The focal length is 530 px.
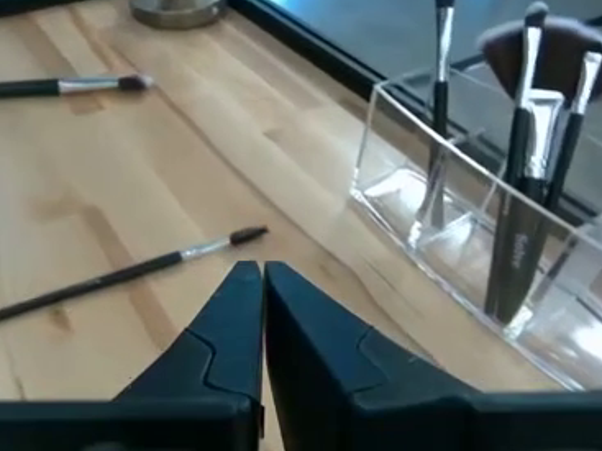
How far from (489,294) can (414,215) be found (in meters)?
0.069

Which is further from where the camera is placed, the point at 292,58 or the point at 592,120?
the point at 592,120

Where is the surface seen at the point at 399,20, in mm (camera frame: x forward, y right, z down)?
(2550, 454, -964)

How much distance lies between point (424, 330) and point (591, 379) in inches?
2.93

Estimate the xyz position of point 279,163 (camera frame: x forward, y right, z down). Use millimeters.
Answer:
(365, -15, -43)

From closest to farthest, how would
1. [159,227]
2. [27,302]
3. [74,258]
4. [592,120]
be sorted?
[27,302]
[74,258]
[159,227]
[592,120]

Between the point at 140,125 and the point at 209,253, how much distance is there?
135 millimetres

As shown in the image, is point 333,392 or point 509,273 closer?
point 333,392

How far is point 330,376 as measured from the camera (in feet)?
0.222

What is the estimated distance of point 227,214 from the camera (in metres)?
0.324

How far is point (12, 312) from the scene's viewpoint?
0.251m

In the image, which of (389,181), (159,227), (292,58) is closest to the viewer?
(159,227)

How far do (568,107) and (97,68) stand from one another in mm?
342

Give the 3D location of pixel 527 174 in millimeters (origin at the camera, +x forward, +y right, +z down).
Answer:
(283, 111, -26)

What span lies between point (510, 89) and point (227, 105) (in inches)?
8.04

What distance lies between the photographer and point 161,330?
10.26 inches

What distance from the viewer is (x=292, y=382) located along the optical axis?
0.085 meters

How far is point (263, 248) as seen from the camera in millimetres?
308

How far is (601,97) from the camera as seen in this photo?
282 mm

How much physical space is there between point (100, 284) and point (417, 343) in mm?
164

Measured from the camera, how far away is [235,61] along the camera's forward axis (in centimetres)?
45.6

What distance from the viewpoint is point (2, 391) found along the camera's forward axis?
0.225 metres

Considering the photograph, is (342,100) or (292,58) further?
(292,58)
